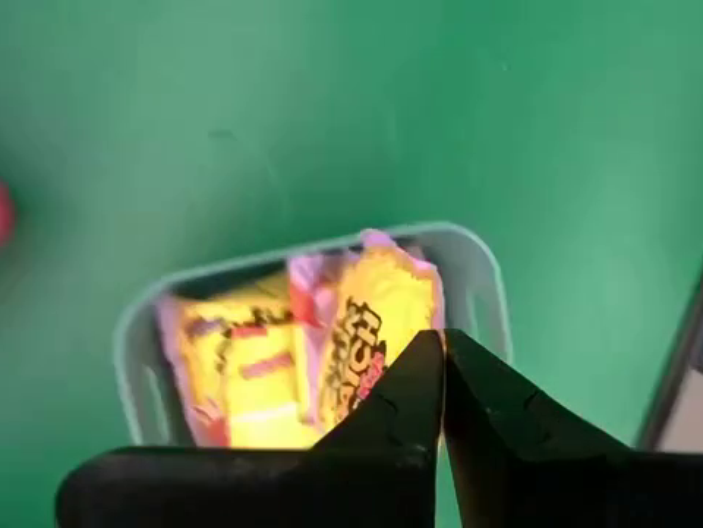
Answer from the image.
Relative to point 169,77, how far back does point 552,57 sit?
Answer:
About 40 millimeters.
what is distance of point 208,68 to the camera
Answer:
That's 229 millimeters.
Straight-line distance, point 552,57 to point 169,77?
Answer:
About 207 millimeters, straight-line.
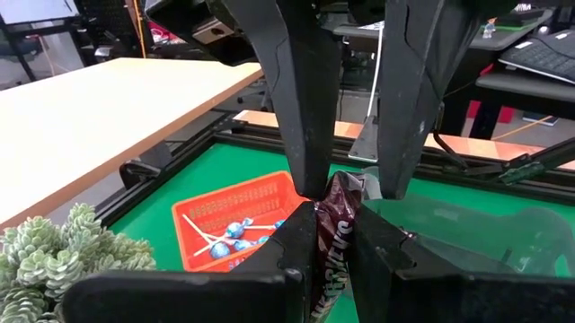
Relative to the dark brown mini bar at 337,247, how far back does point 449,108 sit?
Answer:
About 657 millimeters.
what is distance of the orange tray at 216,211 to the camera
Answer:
That's 374 millimeters.
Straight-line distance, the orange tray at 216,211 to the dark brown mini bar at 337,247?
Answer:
About 306 millimeters, straight-line.
